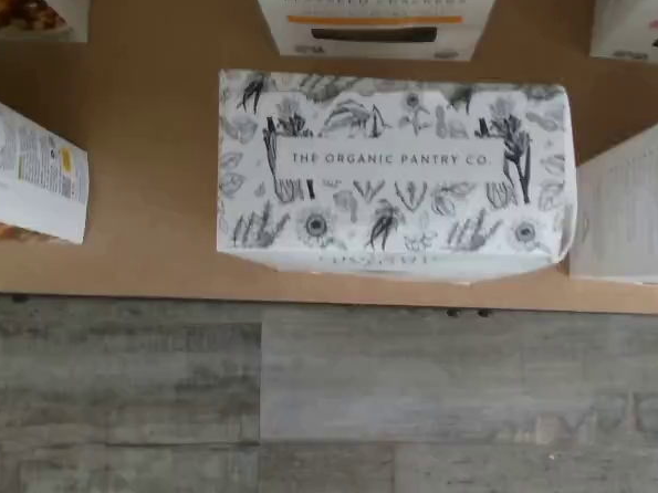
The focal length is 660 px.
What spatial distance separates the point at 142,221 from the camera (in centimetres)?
41.9

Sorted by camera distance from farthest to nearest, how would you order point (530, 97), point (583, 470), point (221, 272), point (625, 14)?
point (583, 470) → point (221, 272) → point (625, 14) → point (530, 97)

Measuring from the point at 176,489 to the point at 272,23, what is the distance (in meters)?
0.322

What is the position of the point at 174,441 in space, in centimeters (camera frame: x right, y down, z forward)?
(-11.1, 14.0, 47.8)

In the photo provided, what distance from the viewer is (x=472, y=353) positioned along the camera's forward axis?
0.474 m

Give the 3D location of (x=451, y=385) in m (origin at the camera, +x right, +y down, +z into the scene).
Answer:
(0.087, 0.099, 0.472)

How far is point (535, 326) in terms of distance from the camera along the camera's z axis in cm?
47.3

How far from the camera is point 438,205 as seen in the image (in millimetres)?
224

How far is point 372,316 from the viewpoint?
1.577 ft

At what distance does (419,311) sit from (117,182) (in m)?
0.223

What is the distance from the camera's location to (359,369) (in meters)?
0.477

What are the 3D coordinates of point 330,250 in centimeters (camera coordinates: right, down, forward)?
(0.0, 0.1, 23.1)

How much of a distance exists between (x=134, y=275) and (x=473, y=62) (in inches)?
9.82

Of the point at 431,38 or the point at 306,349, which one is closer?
the point at 431,38

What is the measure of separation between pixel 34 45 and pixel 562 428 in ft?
1.424

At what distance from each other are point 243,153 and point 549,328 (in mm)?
317

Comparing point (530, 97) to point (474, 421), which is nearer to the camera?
point (530, 97)

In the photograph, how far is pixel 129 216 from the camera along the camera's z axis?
419 mm

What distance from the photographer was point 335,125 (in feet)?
0.749

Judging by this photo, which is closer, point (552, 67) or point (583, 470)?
point (552, 67)

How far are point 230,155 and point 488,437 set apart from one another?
0.322 metres

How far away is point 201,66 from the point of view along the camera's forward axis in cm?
42.5

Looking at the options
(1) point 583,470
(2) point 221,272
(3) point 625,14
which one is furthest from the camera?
(1) point 583,470
